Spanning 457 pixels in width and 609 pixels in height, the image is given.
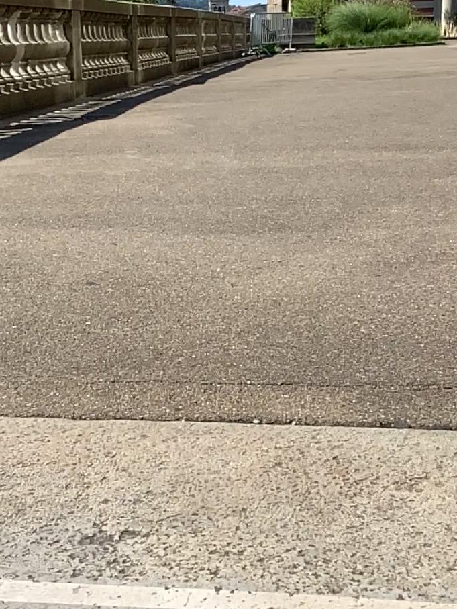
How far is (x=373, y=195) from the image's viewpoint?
4.18 m

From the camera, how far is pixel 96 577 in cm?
137

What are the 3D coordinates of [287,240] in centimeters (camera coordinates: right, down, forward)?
(19, -21, 343)

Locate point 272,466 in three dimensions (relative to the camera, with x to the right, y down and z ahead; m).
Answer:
(0.07, 0.25, 1.70)

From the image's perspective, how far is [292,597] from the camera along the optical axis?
1.32 meters

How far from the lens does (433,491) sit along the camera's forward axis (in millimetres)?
1608

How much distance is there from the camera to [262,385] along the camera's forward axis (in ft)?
6.63

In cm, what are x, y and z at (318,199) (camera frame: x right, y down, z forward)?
(35, -41, 413)

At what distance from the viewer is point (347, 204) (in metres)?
4.01

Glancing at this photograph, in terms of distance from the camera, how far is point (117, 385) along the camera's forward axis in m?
2.02

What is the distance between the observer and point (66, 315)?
101 inches

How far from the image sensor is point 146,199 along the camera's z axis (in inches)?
169
